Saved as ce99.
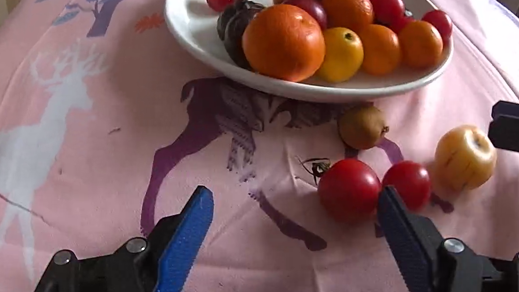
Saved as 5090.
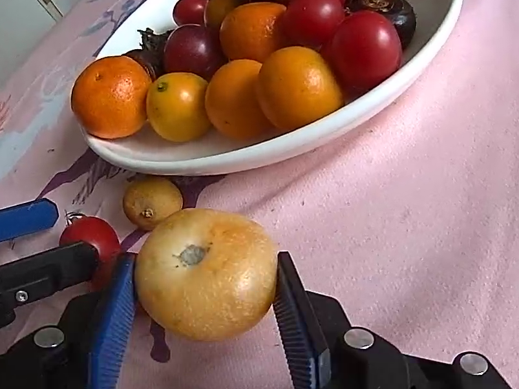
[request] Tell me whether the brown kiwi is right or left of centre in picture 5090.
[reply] Left.
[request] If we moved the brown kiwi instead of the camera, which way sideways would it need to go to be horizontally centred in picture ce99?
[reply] Left.
